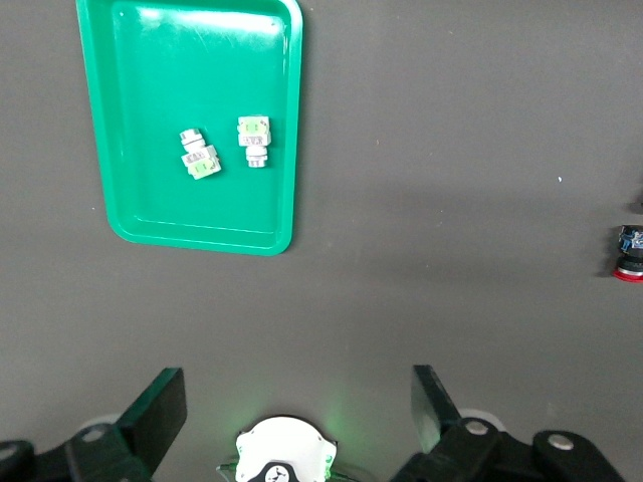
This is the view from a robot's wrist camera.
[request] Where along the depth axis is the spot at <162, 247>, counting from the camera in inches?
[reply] around 23.3 inches
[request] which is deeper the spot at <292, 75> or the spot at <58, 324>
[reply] the spot at <58, 324>
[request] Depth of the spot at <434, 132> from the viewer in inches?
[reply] around 19.8 inches
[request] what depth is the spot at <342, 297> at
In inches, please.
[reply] around 23.9 inches
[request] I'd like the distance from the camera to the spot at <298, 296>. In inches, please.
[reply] around 24.0 inches
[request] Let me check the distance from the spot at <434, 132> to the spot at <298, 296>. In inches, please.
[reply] around 12.2 inches
